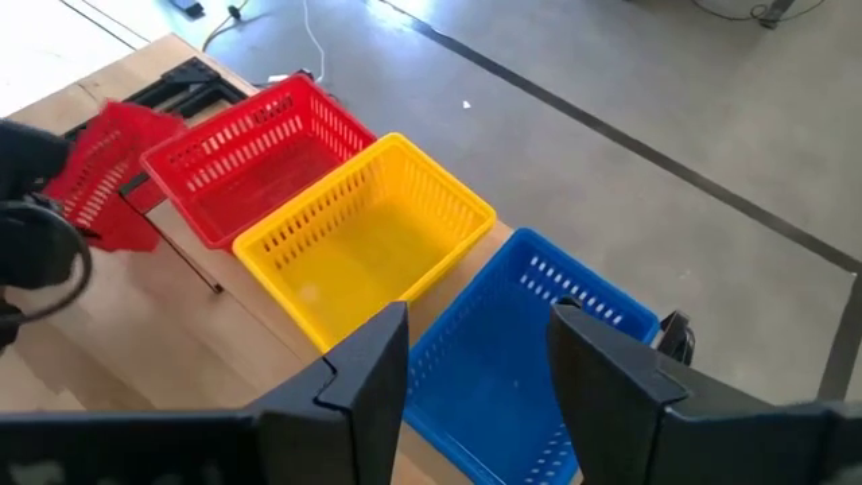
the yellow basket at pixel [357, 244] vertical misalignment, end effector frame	down: 7.1cm
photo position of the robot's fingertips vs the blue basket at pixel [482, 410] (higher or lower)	higher
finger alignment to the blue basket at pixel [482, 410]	right: 2.0cm, down: 16.6cm
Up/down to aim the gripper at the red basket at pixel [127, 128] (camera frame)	up
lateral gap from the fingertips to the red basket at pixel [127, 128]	left: 26.8cm
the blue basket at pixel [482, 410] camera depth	31.4cm
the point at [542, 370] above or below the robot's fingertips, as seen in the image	below
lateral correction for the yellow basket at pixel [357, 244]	left: 7.8cm
